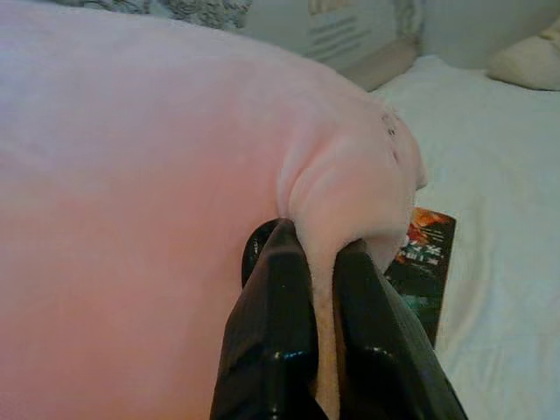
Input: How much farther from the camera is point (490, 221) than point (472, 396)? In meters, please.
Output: 0.188
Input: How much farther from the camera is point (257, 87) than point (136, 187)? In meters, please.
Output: 0.022
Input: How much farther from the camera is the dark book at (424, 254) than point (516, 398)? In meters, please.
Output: 0.129
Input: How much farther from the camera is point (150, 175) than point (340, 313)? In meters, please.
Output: 0.053
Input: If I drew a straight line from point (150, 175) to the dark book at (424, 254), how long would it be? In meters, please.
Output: 0.368
